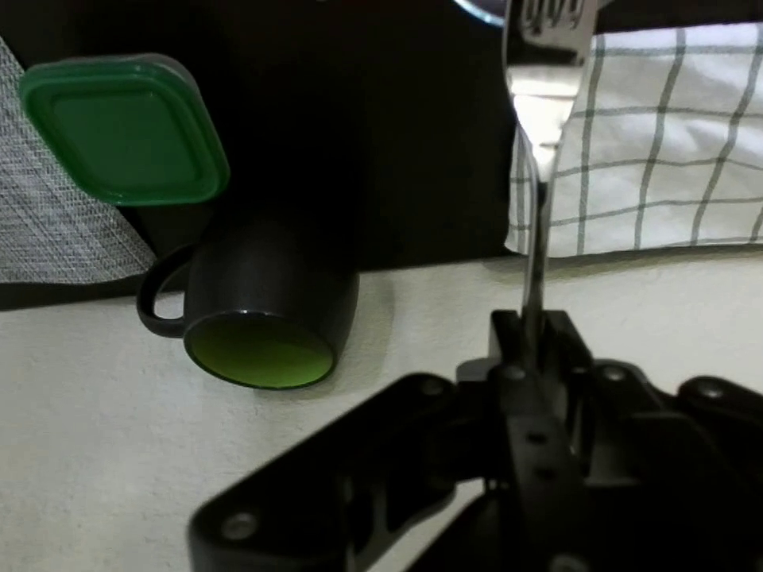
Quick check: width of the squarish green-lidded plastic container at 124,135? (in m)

That'd be about 0.090 m.

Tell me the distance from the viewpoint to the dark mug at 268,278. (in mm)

That's 320 mm.

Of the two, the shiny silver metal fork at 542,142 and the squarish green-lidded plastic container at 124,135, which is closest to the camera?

I'd say the shiny silver metal fork.

